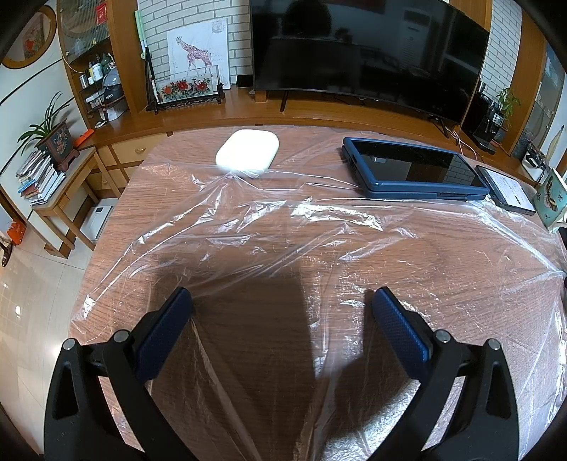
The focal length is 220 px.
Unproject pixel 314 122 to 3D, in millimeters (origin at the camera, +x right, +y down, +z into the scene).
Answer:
(146, -474, 858)

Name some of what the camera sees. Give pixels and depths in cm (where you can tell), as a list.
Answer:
- phone [506,189]
- blue-cased tablet [413,170]: 15.4 cm
- white case [247,151]: 16.3 cm
- wooden table [170,156]: 18.6 cm

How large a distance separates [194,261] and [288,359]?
78 millimetres

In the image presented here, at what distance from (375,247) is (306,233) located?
0.151 ft

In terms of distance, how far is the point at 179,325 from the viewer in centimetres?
9.0

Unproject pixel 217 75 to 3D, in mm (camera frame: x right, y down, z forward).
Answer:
(-335, -814, 885)

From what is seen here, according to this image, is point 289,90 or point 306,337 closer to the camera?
point 306,337

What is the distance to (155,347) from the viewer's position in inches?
2.62

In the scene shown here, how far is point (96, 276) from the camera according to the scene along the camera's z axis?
11.4 centimetres

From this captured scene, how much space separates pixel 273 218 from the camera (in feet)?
0.468

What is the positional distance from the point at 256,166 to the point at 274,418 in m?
0.164

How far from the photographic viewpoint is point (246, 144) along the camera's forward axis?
0.547 feet

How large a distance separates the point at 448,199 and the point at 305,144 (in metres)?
0.146

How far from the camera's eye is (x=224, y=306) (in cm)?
11.0

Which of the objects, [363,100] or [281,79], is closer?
[281,79]

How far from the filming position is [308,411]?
0.258 feet

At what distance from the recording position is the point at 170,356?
92 millimetres

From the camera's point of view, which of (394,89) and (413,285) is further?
(394,89)
